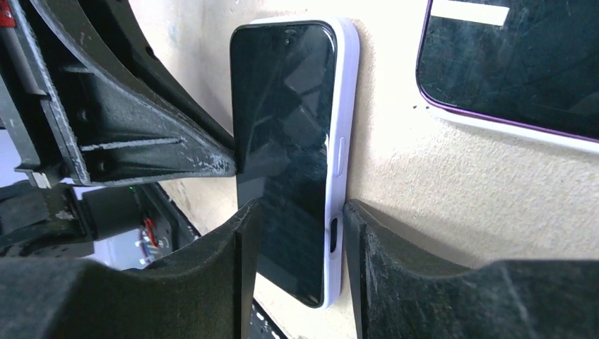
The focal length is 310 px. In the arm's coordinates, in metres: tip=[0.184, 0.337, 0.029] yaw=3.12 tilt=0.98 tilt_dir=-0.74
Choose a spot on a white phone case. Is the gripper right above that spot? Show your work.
White phone case: pixel (344, 30)
Where the gripper would land: (305, 204)
Offset right in the image ≈ 0.017 m
Offset up in the image ≈ 0.077 m
Image right, in the arm's axes = (cos(yaw), sin(yaw)) = (cos(3.12), sin(3.12)) = (-1.000, 0.022)
Image up, in the arm's axes = (-sin(yaw), cos(yaw)) = (-0.022, -1.000)
Move = offset right × image right + offset up × image up = 0.017 × (-1.000, 0.022) + 0.077 × (-0.022, -1.000) = (-0.019, -0.077) m
Target = tip + move = (0.184, 0.337) + (-0.019, -0.077) = (0.165, 0.260) m
Distance to move = √((-0.019)² + (-0.077)²) = 0.079 m
Lined up (within 0.02 m)? 0.079 ≥ 0.02, so no
